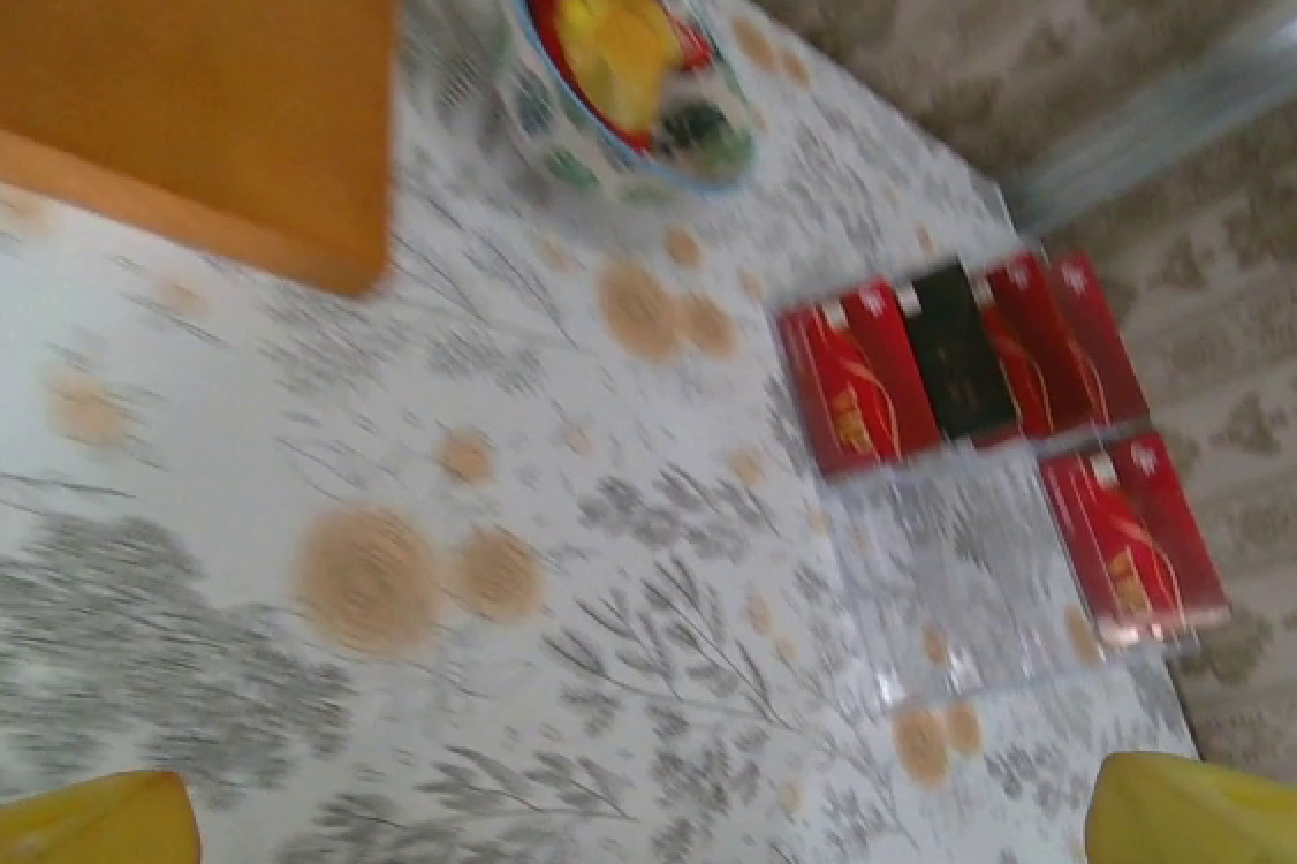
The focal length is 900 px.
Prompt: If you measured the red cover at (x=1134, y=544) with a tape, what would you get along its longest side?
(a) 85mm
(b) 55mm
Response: (a) 85mm

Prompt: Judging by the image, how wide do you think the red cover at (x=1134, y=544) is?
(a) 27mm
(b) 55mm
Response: (b) 55mm

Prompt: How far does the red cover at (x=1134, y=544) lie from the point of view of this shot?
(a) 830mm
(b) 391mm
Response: (b) 391mm

